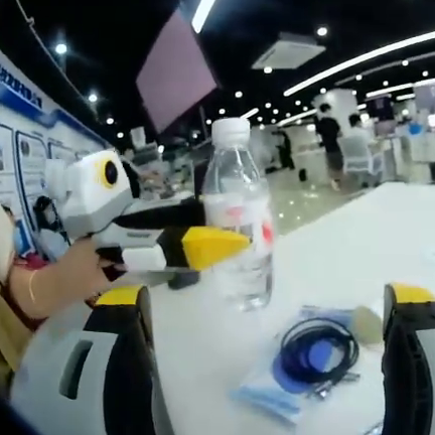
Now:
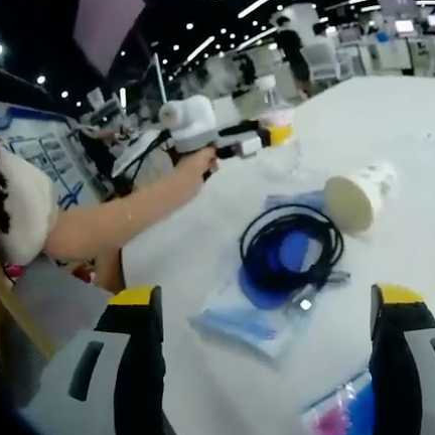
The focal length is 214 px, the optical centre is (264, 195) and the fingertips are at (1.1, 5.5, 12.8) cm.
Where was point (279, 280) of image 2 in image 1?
[307, 375]
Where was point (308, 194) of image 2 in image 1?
[336, 311]
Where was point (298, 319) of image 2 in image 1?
[317, 402]
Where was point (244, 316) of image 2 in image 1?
[274, 395]
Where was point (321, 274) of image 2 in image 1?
[339, 374]
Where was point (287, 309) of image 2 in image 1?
[309, 395]
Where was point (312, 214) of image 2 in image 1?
[338, 328]
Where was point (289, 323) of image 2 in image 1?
[310, 404]
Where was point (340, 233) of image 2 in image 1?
[357, 344]
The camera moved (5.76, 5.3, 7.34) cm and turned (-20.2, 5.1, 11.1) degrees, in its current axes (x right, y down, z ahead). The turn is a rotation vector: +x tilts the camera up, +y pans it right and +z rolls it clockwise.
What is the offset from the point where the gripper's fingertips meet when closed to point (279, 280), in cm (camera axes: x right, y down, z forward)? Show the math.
Match in image 1: (307, 375)
Lens distortion: too large to triangulate
Depth ≈ 20.0 cm
Right of the camera ≈ 1.5 cm
Down from the camera ≈ 8.4 cm
From the fingertips = (right, down, depth) - fingertips = (1.5, 8.4, 20.0) - (1.1, 5.5, 12.8) = (0.4, 2.9, 7.2) cm
Between the fingers? no
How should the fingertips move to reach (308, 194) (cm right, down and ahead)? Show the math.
Match in image 1: (336, 311)
Lens distortion: too large to triangulate
Depth ≈ 28.5 cm
Right of the camera = (x - centre x) · depth / focal length = (308 - 264) · 28.5 / 214 = 5.9 cm
Down from the camera = (y - centre y) · depth / focal length = (194 - 195) · 28.5 / 214 = -0.1 cm
From the fingertips = (right, down, depth) - fingertips = (5.9, -0.1, 28.5) - (1.1, 5.5, 12.8) = (4.8, -5.6, 15.7) cm
Between the fingers? no
